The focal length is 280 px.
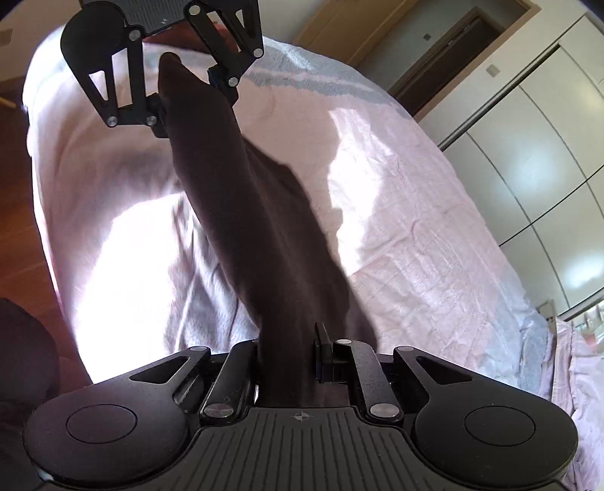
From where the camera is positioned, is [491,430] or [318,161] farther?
[318,161]

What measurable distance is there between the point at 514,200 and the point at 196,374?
2241mm

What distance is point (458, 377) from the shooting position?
0.224ft

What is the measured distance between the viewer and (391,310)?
0.396 meters

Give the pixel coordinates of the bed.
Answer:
[434, 234]

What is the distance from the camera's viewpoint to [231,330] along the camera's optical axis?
23.3cm

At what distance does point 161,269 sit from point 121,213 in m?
0.074

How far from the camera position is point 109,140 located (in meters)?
0.252

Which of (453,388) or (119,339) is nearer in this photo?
(453,388)

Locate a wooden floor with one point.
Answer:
(19, 189)

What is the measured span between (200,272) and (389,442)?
0.239 meters

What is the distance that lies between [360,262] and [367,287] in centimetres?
4.1

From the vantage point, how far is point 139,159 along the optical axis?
26.8cm

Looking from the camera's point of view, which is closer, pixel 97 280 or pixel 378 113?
pixel 97 280

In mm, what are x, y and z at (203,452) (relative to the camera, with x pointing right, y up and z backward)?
(-20, -36, -42)

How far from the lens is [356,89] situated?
857mm

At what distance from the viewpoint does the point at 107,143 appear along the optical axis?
0.815ft

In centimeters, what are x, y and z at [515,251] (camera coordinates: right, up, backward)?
(156.3, 8.5, -167.2)

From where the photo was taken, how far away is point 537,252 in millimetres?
1541
